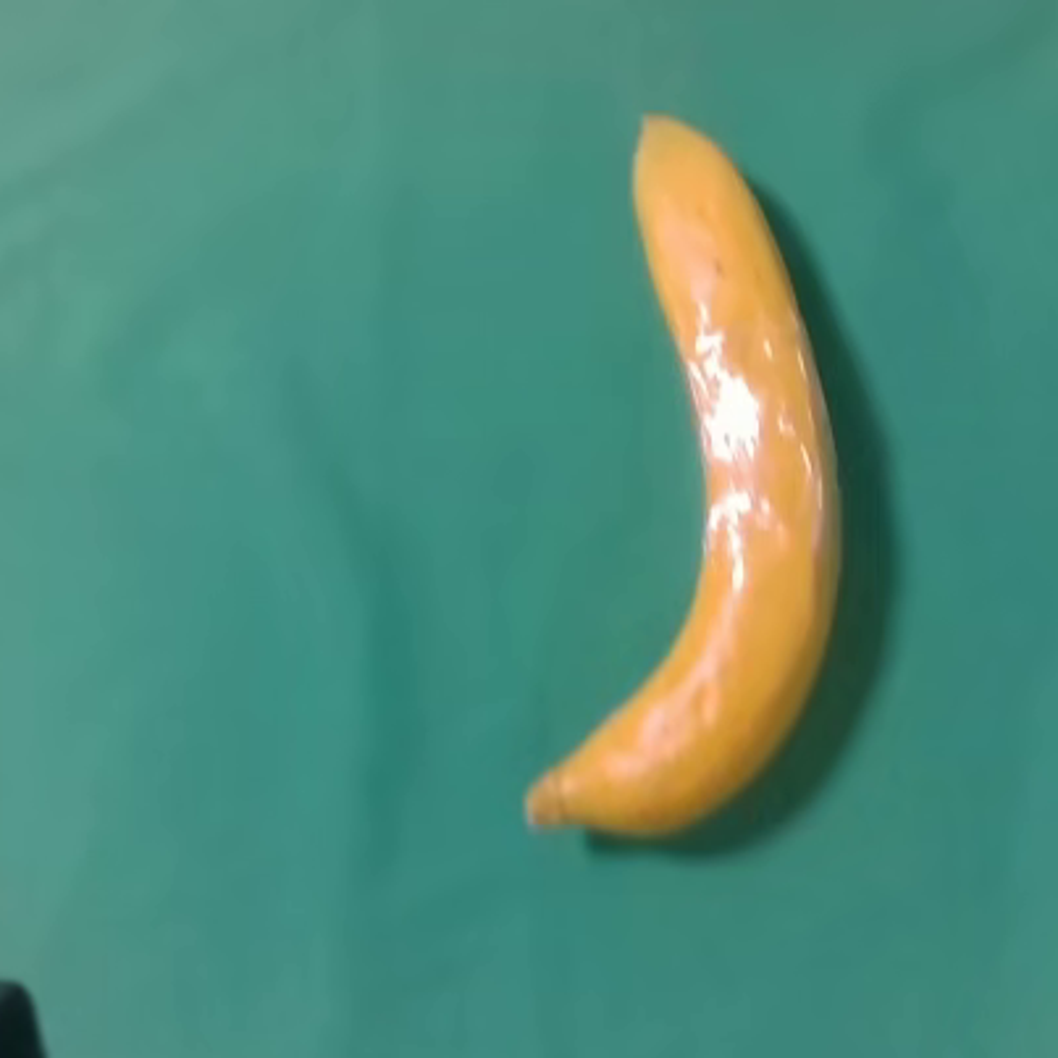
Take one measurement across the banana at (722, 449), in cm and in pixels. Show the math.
Real span ≈ 15.2 cm
Opposite edges: (657, 835), (762, 217)
Span in the image = √((762 - 657)² + (835 - 217)²) = 627 px
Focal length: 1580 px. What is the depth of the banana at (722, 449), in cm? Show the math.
Distance = focal length × real span / span in the image = 1580 × 15.2 / 627 = 38.3 cm
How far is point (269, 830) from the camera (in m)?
0.407
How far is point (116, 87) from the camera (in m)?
0.457
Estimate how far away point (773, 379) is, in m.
0.373
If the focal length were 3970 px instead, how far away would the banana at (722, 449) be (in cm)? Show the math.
Distance = focal length × real span / span in the image = 3970 × 15.2 / 627 = 96.2 cm
